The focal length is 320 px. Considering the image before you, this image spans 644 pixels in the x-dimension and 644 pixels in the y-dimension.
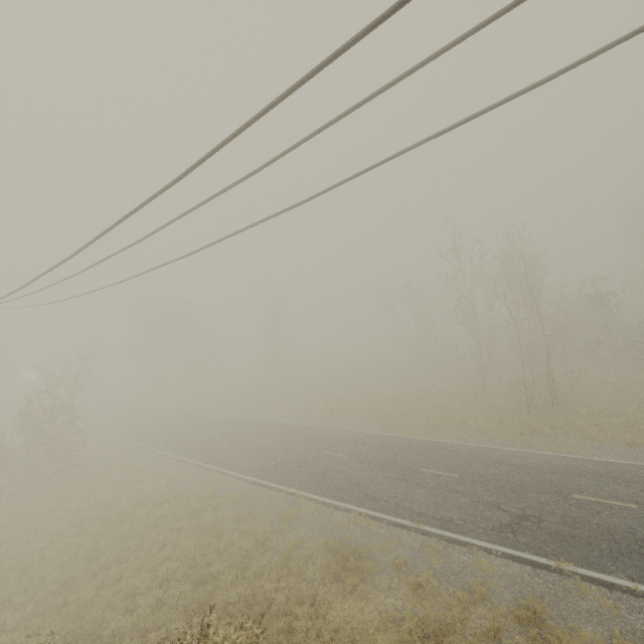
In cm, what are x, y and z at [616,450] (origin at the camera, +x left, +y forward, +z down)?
(-1393, 1524, 607)

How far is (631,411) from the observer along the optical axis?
1858cm

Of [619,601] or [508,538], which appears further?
[508,538]

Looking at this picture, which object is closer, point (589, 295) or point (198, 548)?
point (198, 548)

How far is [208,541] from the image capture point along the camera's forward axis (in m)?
12.9

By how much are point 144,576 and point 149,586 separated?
14.6 inches

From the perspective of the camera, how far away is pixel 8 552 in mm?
13711

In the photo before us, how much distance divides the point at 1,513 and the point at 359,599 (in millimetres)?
20032

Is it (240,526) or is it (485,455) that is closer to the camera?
(240,526)

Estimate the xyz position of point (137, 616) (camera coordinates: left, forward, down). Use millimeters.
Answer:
(5524, 9633, 8805)

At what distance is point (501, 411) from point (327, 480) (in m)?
13.1

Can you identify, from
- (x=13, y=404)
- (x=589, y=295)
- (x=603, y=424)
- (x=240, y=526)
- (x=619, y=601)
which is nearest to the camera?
(x=619, y=601)

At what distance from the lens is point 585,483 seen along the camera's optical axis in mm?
12766

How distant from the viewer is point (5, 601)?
11.6 m

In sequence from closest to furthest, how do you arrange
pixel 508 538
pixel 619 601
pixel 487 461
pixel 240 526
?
pixel 619 601, pixel 508 538, pixel 240 526, pixel 487 461

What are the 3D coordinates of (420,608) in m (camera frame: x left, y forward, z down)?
(-2.74, 8.98, 7.98)

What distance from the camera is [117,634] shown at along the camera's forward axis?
9.23 metres

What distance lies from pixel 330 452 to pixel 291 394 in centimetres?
1525

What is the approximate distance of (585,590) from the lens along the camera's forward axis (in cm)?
871

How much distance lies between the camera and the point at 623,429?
16359 millimetres

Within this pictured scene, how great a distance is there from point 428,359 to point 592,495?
20052 mm

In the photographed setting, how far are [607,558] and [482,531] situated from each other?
130 inches

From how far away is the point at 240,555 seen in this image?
1194cm
